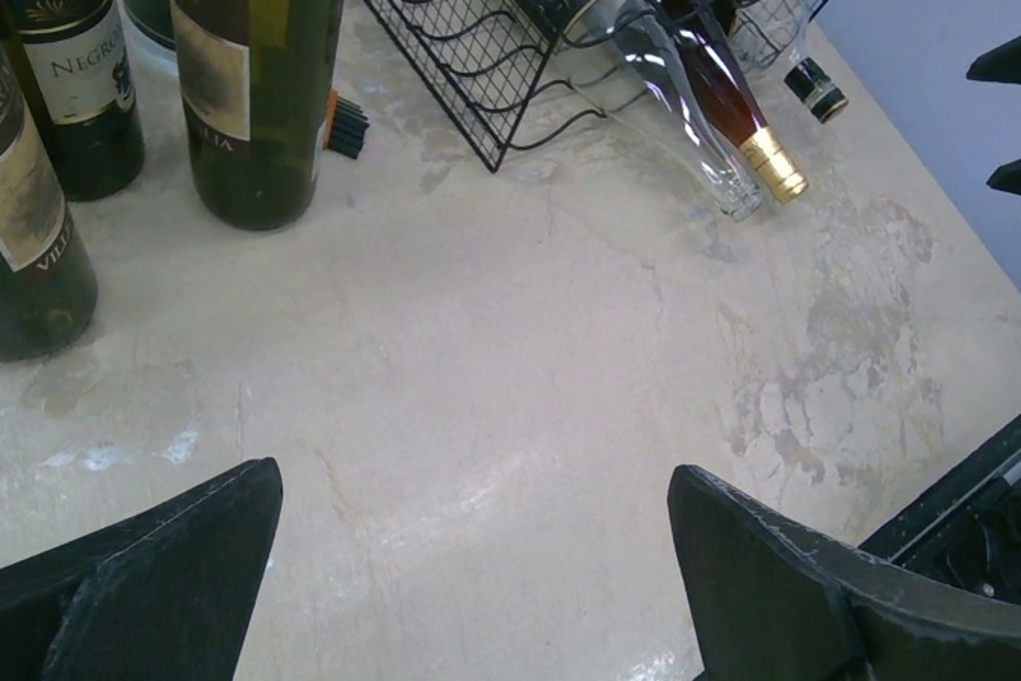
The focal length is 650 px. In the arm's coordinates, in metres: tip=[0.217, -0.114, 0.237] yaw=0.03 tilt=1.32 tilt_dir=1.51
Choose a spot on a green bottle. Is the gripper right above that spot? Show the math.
Green bottle: at (62, 34)
Spot straight below the gripper: (351, 597)
Offset right in the image ≈ -0.163 m
Offset up in the image ≈ 0.212 m
Image right, in the arm's axes = (cos(yaw), sin(yaw)) = (cos(0.03), sin(0.03)) = (1.000, 0.030)
Image up, in the arm's axes = (-sin(yaw), cos(yaw)) = (-0.030, 1.000)
Move = offset right * image right + offset up * image up = -0.163 * (1.000, 0.030) + 0.212 * (-0.030, 1.000) = (-0.169, 0.207) m
New position = tip + move = (0.217, -0.114) + (-0.169, 0.207) = (0.048, 0.093) m
Length of the move = sqrt((-0.169)^2 + 0.207^2) = 0.267 m
Lined up (within 0.02 m)? 0.267 >= 0.02, so no
